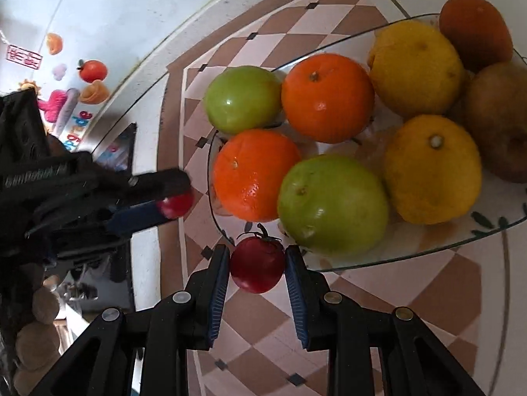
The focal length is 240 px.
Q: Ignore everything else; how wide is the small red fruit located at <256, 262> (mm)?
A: Roughly 30mm.
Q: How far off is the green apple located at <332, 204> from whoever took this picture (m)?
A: I'd estimate 0.102m.
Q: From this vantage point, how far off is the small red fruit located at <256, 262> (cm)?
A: I'd say 10.9cm.
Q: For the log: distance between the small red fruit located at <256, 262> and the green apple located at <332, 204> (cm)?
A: About 4.4cm, straight-line.
